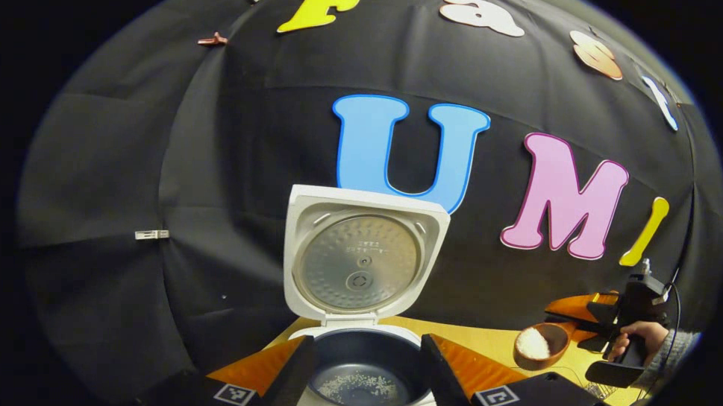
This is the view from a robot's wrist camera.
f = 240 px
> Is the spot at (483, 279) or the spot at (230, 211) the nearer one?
The spot at (483, 279) is in front.
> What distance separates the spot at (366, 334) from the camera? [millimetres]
Estimated at 354 mm.
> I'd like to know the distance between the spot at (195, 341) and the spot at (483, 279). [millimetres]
Looks like 898 mm.
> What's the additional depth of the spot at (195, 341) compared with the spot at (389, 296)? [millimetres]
Around 111 mm deeper.
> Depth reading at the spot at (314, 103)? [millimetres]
I'd estimate 512 mm.
